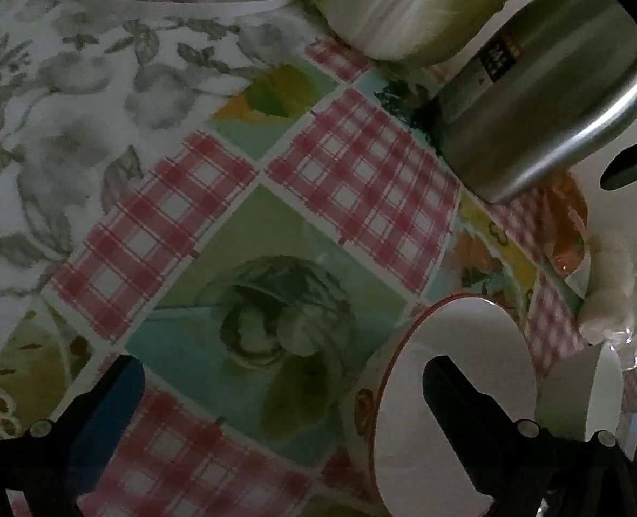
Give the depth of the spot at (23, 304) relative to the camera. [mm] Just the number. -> 114
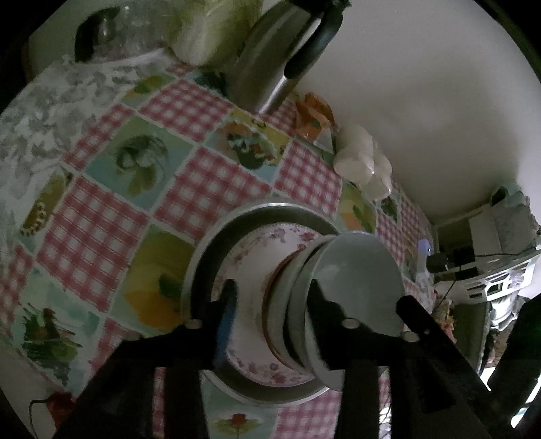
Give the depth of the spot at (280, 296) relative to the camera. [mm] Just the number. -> 131
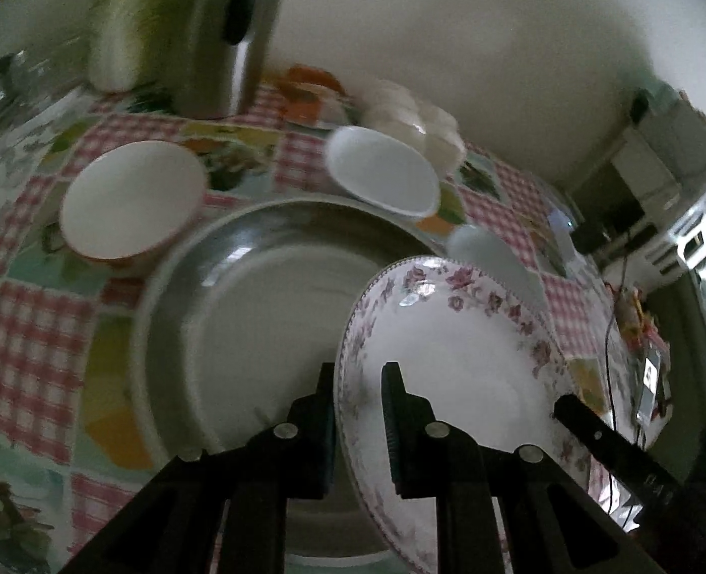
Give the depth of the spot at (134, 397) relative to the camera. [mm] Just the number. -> 113
